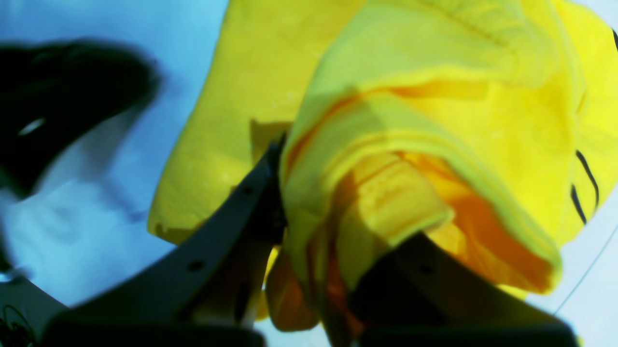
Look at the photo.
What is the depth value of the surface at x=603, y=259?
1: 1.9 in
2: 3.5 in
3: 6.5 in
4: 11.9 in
3: 6.5 in
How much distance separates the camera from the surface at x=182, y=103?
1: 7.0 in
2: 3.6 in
1: 7.0 in
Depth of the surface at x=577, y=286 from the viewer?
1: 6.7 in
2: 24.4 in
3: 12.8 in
1: 6.7 in
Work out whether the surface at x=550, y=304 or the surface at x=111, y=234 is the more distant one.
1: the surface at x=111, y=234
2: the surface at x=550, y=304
1: the surface at x=111, y=234
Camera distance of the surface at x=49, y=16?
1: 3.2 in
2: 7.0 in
2: 7.0 in
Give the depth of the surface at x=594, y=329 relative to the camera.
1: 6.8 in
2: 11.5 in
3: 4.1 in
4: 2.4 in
1: 6.8 in
